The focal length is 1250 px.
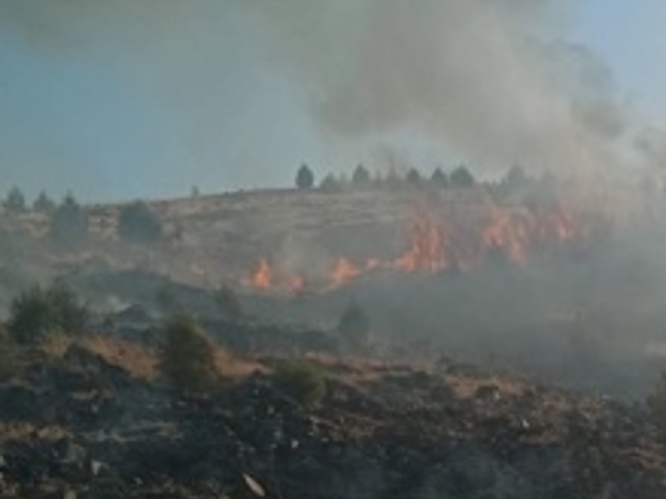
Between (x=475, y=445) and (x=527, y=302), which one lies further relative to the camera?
(x=527, y=302)

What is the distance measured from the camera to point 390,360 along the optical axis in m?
49.7

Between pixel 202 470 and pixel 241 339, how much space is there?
21279mm

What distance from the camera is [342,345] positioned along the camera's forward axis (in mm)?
52333

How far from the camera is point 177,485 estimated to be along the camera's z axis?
26.5 metres

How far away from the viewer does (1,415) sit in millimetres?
29890

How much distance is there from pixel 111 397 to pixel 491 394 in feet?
41.3

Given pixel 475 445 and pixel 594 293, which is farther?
pixel 594 293

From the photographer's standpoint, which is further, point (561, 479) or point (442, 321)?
point (442, 321)

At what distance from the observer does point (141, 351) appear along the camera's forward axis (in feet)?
129

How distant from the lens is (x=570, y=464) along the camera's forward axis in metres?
30.8

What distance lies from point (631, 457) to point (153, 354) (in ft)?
48.9

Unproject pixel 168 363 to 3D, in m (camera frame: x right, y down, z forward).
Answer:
(-4.23, 3.00, 34.05)

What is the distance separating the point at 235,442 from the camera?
29.4 meters

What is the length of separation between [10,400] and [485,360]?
28.7 meters

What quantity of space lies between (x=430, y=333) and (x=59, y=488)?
1686 inches

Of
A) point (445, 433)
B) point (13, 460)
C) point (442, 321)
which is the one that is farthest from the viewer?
point (442, 321)

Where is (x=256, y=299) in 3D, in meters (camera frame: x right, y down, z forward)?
(-4.12, 2.82, 71.91)

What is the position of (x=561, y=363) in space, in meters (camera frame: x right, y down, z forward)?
(10.65, 5.35, 57.61)

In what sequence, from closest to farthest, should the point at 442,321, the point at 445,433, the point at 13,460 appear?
1. the point at 13,460
2. the point at 445,433
3. the point at 442,321

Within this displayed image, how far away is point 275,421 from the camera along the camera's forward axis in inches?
1233

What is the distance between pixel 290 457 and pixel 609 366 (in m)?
30.7

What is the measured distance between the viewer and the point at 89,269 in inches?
2951
